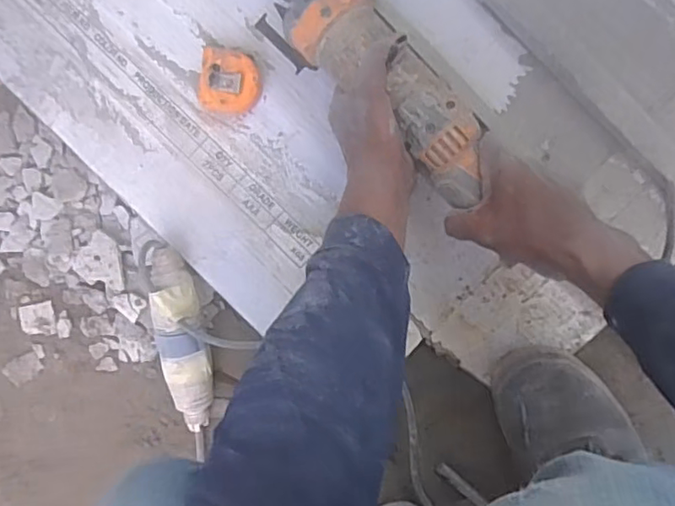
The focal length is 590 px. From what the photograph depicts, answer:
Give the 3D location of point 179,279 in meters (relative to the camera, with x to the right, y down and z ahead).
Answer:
(-0.153, 0.026, 0.570)

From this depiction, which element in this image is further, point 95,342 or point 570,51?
point 95,342

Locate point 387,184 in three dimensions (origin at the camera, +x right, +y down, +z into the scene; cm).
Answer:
(3.8, -5.2, 44.8)

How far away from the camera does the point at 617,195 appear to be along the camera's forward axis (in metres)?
0.57

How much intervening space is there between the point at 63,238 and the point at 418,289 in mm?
377

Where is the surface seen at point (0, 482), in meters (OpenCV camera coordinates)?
(-0.387, 0.264, 0.669)

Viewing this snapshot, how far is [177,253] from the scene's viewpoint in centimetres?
58.8

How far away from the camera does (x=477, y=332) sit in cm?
60.3

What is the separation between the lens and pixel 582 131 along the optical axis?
0.56m

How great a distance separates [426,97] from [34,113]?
39.3cm

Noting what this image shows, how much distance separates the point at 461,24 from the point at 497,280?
25.2 centimetres

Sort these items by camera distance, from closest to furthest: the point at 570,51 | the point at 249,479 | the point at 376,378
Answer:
the point at 249,479
the point at 376,378
the point at 570,51

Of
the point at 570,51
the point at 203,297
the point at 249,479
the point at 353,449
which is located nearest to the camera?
the point at 249,479

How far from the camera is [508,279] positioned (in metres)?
0.60

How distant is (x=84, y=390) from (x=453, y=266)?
43.0 cm

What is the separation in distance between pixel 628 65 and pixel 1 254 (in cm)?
65.4

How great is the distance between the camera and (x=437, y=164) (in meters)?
0.48

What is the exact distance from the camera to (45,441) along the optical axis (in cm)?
67.1

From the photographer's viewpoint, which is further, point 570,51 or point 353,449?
point 570,51

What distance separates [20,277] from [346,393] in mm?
474

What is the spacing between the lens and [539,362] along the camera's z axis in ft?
1.85

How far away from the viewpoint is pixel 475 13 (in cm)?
57.5

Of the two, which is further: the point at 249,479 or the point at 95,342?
the point at 95,342
